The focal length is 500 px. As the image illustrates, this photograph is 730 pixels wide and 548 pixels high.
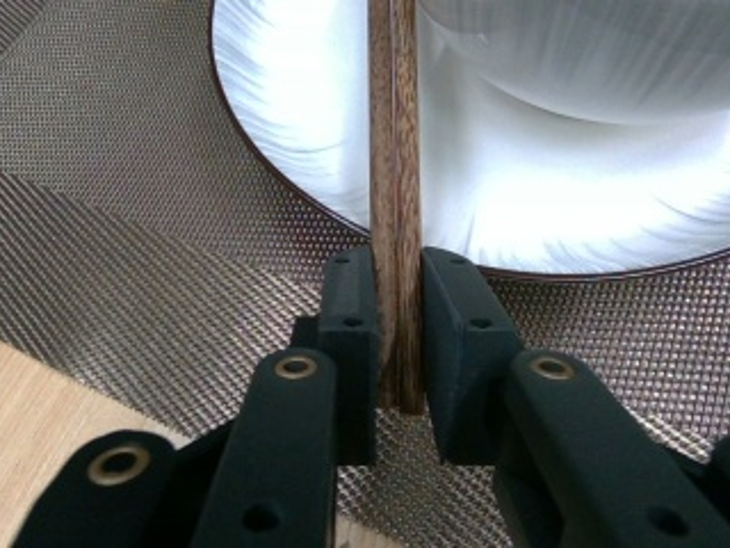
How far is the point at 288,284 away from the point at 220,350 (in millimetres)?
26

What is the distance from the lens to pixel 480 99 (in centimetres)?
15.0

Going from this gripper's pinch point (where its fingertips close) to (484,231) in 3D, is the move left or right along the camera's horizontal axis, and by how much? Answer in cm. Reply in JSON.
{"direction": "right", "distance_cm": 2.4}

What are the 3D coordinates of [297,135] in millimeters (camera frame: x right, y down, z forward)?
(-19, -39, 141)

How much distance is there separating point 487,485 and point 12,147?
0.192m

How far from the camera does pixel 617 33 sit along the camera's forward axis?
0.271ft

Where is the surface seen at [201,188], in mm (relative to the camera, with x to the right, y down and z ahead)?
(-53, -28, 158)

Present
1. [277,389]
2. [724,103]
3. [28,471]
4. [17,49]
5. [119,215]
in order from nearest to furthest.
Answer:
1. [277,389]
2. [724,103]
3. [28,471]
4. [119,215]
5. [17,49]

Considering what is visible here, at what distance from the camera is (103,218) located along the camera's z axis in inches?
6.22

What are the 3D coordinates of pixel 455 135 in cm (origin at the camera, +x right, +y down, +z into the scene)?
(2.6, -4.1, 14.6)

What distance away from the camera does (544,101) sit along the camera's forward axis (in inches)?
4.39

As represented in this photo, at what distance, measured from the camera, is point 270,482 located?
52 mm

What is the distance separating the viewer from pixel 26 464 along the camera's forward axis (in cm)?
13.0

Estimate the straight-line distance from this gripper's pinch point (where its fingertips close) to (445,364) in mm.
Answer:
33

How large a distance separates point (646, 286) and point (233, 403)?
0.370 feet

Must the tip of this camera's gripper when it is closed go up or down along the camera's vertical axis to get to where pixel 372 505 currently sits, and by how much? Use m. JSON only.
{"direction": "down", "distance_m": 0.048}

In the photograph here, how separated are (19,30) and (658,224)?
24.4cm

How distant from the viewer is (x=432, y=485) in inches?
4.66

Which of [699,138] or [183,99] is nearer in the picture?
[699,138]

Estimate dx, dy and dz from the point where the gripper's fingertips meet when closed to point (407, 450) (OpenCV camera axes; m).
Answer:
(0.004, 0.036, 0.008)

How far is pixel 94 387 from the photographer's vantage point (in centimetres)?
13.6

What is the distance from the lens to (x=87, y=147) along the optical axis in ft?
0.558

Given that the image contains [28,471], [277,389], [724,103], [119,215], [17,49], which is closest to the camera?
[277,389]

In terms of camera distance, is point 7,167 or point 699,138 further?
point 7,167

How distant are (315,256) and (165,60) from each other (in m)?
0.103

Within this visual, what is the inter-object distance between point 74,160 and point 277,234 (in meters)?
0.082

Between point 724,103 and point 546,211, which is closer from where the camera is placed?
point 724,103
